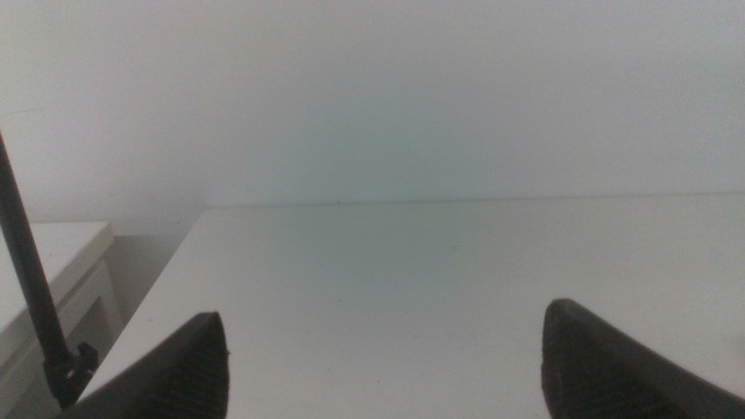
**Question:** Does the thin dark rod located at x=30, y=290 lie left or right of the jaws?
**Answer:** Should be left.

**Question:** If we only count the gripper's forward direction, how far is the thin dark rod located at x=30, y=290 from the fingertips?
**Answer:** Around 28.7 centimeters forward.

